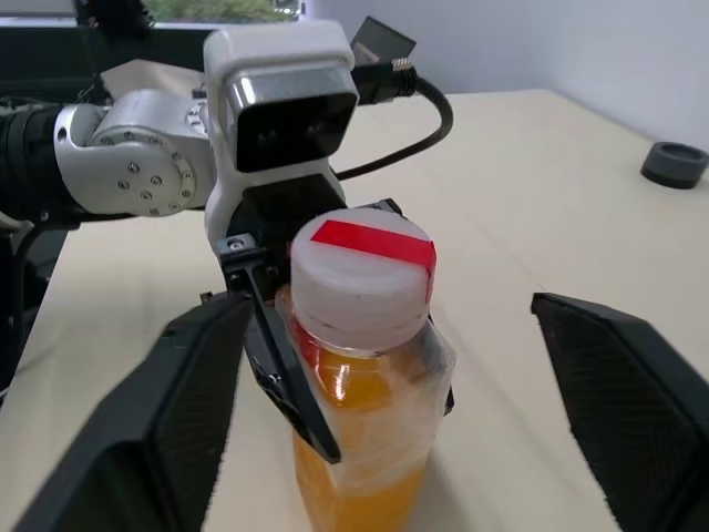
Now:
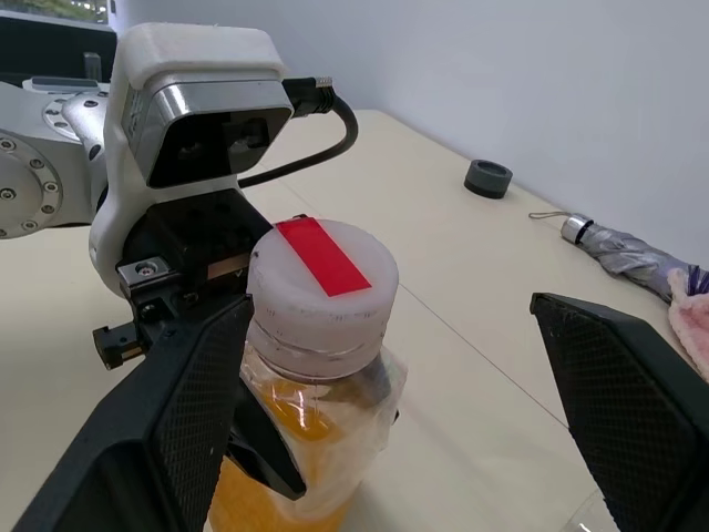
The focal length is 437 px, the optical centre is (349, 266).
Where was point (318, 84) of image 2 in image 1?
[395, 68]
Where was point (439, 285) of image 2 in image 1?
[579, 283]
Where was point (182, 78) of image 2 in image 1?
[251, 72]
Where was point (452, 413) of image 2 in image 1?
[561, 422]
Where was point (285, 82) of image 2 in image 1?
[357, 69]
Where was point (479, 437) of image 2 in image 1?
hidden
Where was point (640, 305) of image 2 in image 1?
out of view
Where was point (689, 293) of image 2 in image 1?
out of view
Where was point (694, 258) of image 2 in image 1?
out of view
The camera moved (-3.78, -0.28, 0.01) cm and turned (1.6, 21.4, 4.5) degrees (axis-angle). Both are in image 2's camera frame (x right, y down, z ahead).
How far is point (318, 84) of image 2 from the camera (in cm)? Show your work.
In image 1: (395, 68)
Lens distortion: small
With the camera's turn undone = (395, 68) rotated by (-1.6, -21.4, -4.5) degrees = (213, 79)
Parallax in x = 213 - 318 = -105 px
Pixels from centre = 213 - 349 = -136 px
Depth = (focal length * move right - pixels from centre * move ahead) / parallax = (437 * (-3.78) - (-136) * 0.01) / (-105) = (-1651.86 - (-1.36)) / (-105) = -1650.5 / (-105) = 15.7 cm
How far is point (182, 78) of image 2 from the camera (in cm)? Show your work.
In image 1: (251, 72)
Lens distortion: small
With the camera's turn undone = (251, 72) rotated by (-1.6, -21.4, -4.5) degrees = (38, 69)
Parallax in x = 38 - 182 = -144 px
Pixels from centre = 38 - 349 = -311 px
Depth = (focal length * move right - pixels from centre * move ahead) / parallax = (437 * (-3.78) - (-311) * 0.01) / (-144) = (-1651.86 - (-3.11)) / (-144) = -1648.75 / (-144) = 11.4 cm
